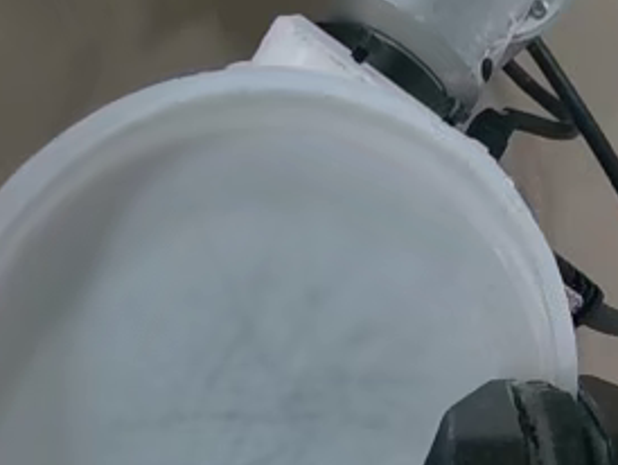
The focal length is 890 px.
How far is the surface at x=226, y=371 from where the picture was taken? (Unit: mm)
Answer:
110
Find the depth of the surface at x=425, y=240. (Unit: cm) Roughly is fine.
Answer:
11
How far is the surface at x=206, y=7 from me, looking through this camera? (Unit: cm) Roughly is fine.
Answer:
28
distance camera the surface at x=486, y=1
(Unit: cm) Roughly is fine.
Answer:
22
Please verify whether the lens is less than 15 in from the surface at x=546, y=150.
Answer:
yes
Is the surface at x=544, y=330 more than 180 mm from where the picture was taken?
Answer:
no
